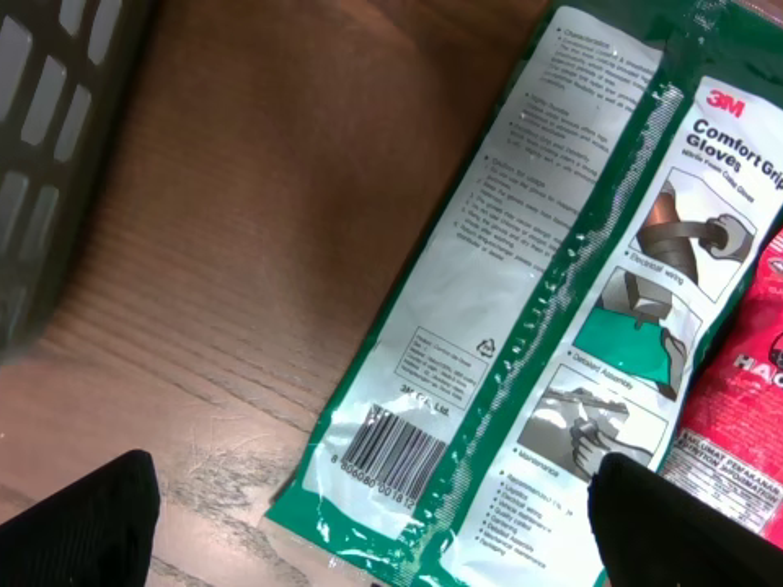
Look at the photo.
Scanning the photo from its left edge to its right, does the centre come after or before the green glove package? Before.
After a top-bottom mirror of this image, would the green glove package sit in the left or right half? Right.
